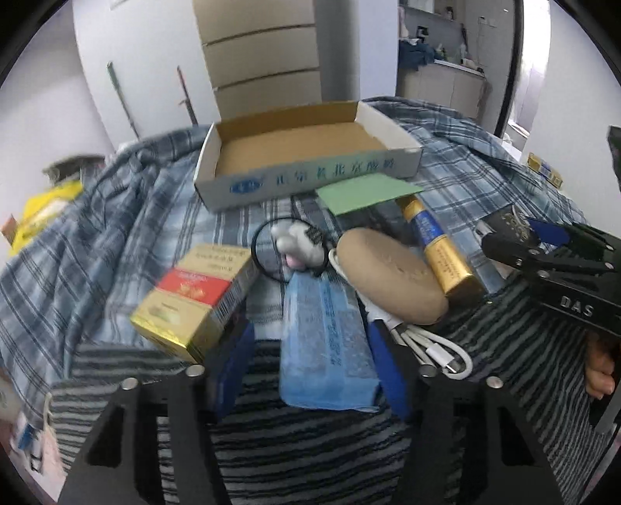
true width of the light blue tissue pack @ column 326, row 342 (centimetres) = 4.1
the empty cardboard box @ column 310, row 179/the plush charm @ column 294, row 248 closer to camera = plush charm
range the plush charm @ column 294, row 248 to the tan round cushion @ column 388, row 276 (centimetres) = 7.0
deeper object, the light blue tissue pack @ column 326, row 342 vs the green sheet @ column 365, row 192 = green sheet
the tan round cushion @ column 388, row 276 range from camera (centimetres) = 11.2
